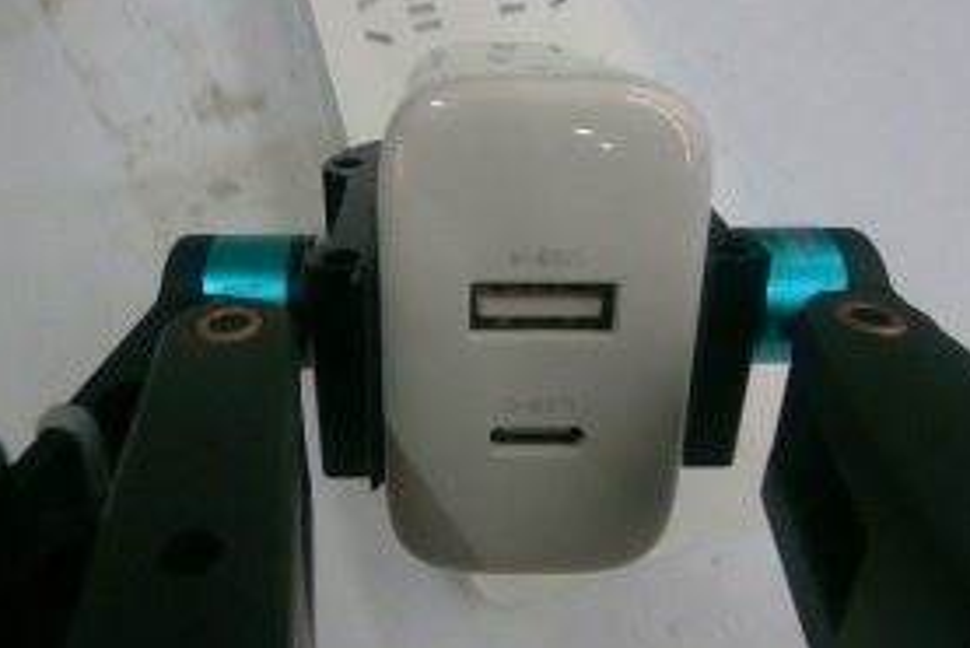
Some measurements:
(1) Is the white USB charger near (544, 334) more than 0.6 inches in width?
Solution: yes
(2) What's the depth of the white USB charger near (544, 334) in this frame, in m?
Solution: 0.084
